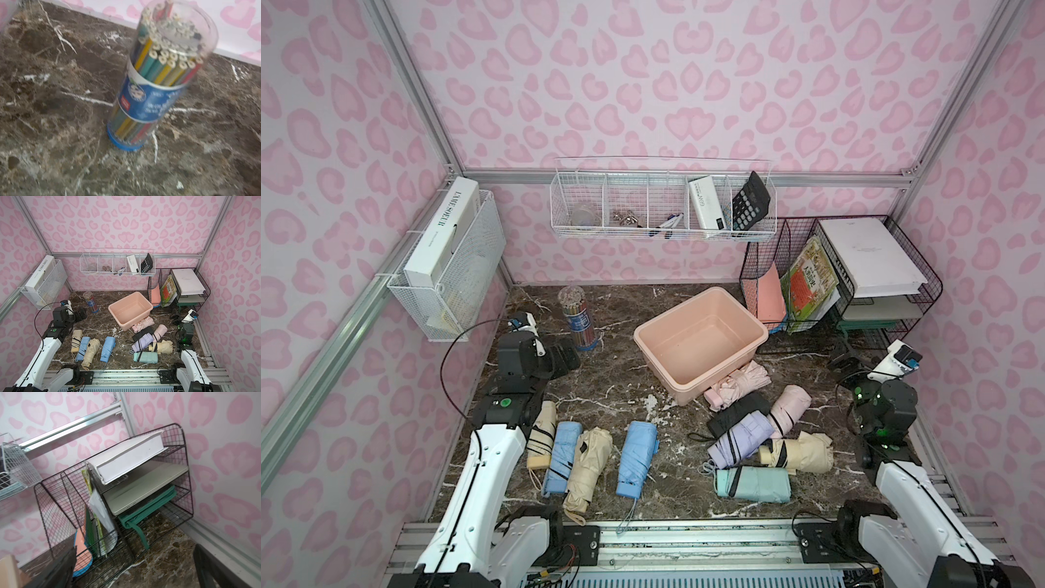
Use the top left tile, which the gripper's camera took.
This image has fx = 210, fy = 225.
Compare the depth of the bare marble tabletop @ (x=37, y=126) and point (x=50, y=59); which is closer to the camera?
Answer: bare marble tabletop @ (x=37, y=126)
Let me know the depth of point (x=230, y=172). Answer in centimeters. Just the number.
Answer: 35.8
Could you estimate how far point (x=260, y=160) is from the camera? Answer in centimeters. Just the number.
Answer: 38.3
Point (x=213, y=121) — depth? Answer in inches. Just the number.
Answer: 15.8
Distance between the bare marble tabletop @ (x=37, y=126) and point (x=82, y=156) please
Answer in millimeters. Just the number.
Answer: 82
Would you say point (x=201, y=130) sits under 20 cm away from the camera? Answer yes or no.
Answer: no
